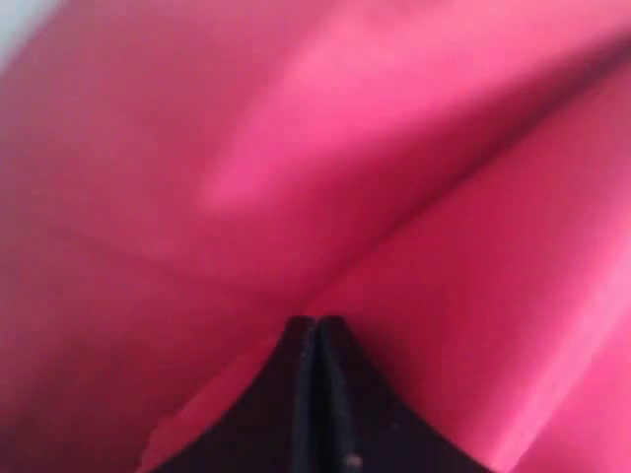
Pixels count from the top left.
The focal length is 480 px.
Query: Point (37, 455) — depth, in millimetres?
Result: 136 millimetres
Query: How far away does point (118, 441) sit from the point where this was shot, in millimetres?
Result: 136 millimetres
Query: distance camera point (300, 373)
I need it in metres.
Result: 0.088 metres
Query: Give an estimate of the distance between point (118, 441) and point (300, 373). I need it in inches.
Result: 3.1 inches
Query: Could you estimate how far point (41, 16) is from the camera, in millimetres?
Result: 121 millimetres
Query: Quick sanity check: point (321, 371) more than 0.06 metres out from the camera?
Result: yes
